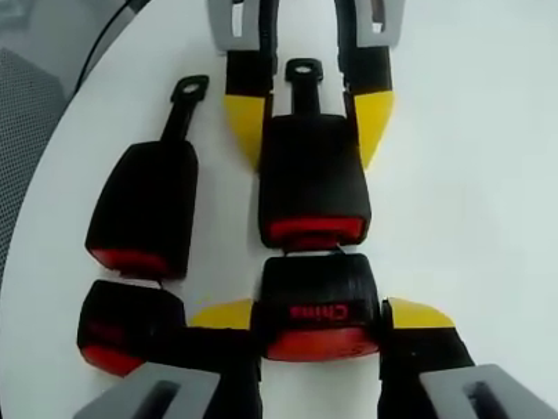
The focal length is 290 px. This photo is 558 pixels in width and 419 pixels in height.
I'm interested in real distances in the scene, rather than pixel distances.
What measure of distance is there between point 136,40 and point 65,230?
0.23 meters

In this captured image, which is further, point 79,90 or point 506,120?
point 79,90

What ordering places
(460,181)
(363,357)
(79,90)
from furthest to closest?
1. (79,90)
2. (460,181)
3. (363,357)

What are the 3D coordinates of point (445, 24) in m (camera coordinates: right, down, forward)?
(0.189, -0.211, 0.248)

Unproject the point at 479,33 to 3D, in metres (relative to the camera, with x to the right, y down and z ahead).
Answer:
(0.235, -0.204, 0.240)

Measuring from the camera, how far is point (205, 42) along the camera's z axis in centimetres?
25.4

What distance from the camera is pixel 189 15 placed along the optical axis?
28.9cm

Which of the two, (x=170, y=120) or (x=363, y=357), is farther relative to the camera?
(x=170, y=120)

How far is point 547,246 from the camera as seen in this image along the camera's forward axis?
0.14 meters

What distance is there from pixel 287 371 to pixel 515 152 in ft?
0.75

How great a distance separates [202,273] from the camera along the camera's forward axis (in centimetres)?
15.2

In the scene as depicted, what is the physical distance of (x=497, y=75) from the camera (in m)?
0.21

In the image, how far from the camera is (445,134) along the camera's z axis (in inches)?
7.45

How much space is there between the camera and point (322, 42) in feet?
0.80

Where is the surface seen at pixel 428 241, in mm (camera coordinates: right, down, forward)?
(86, 20, 153)

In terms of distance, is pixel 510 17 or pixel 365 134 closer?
pixel 365 134

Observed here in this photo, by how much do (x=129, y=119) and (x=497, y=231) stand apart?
285 mm

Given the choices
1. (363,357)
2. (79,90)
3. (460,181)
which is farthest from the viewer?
(79,90)

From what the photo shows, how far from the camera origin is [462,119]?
195mm

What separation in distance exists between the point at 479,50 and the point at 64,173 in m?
0.41

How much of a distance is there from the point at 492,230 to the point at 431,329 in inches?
4.46

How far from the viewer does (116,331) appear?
10.8 cm

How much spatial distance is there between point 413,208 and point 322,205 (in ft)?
0.23
